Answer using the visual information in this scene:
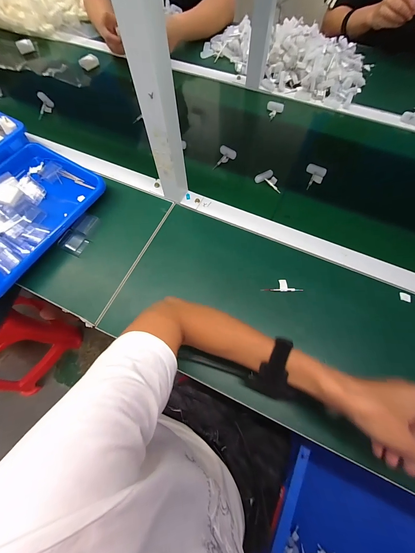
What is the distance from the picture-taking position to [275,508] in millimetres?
436

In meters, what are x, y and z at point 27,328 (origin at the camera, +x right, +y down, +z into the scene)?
(-0.668, 0.192, 0.892)

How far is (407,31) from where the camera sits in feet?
1.97

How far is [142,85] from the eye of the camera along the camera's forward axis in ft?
1.03

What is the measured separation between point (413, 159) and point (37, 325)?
128.2 cm

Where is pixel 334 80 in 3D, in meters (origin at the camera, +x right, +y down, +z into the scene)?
(0.307, -0.477, 0.583)

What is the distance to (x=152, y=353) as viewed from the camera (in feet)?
0.77

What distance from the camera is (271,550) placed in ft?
1.30

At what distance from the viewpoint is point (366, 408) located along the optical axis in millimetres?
251

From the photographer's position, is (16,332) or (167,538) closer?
(167,538)

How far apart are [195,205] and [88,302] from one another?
281 millimetres

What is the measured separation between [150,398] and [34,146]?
2.018 ft

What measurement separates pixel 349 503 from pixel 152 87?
113.4 centimetres

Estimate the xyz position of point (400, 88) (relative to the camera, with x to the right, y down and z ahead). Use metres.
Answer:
(0.546, -0.532, 0.678)

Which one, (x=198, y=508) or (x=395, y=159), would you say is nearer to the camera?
(x=198, y=508)

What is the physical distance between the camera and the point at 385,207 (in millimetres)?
656

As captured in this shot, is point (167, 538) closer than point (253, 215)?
Yes

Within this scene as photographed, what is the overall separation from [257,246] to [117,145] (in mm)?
900

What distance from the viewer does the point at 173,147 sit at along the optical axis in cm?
39.5

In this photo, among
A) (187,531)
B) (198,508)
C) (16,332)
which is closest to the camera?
(187,531)

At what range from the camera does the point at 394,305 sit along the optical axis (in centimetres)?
48.3

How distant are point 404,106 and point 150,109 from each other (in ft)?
2.43

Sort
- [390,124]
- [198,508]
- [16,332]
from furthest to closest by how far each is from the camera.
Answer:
[16,332] → [390,124] → [198,508]
